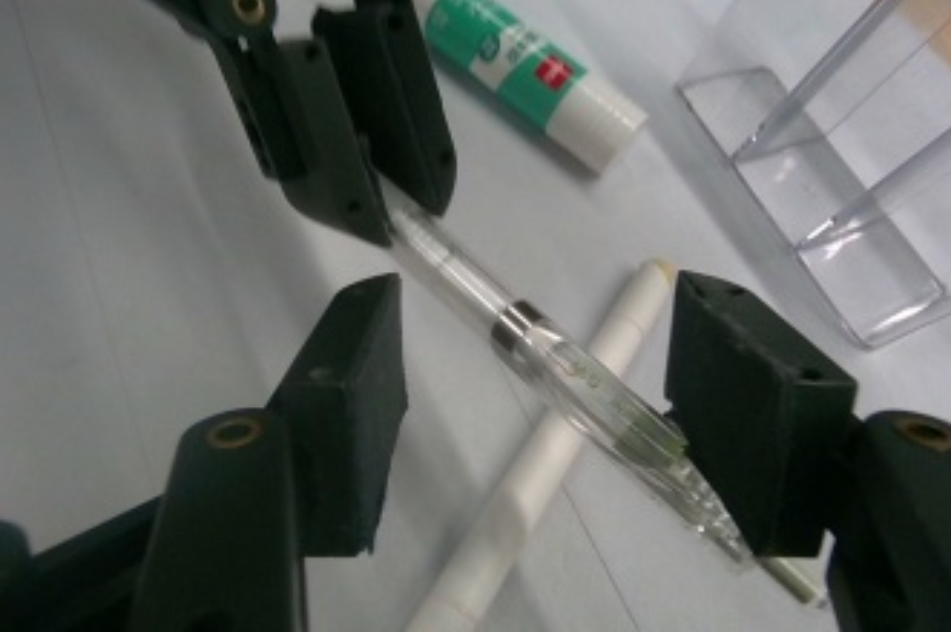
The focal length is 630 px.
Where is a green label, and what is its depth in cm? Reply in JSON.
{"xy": [481, 35], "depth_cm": 21.0}
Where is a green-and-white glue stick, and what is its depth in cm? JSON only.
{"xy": [538, 79], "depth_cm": 20.6}
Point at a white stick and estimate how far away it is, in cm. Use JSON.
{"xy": [455, 593], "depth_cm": 13.8}
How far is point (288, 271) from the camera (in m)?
0.18
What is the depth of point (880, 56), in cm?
17.8
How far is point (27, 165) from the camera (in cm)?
17.1
